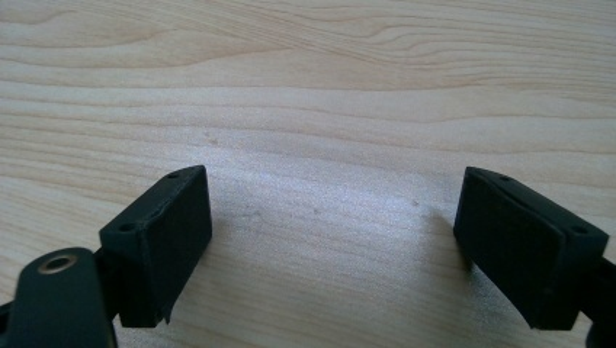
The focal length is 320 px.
**Can you tell if the spot at (324, 39) is closer to the camera than the spot at (445, 261)? Return a boolean.**
False

**how far away is the spot at (209, 70) from the camera in this shot**
Measured from the camera, the spot at (209, 70) is 13.3 cm away.

**How far back from the lens is the spot at (400, 302)?**
The distance from the camera to the spot at (400, 302) is 9.1 cm.

**Depth of the spot at (580, 176) from the viewer?**
The camera sees the spot at (580, 176) at a depth of 11.1 cm.

**What's the depth of the spot at (377, 329) in this frame?**
The scene depth at the spot at (377, 329) is 8.8 cm.

**distance from camera to the spot at (87, 286)?**
The estimated depth of the spot at (87, 286) from the camera is 5.1 cm.

**The spot at (324, 39) from the spot at (400, 302), distance?**
Straight-line distance, the spot at (324, 39) to the spot at (400, 302): 11.2 cm.

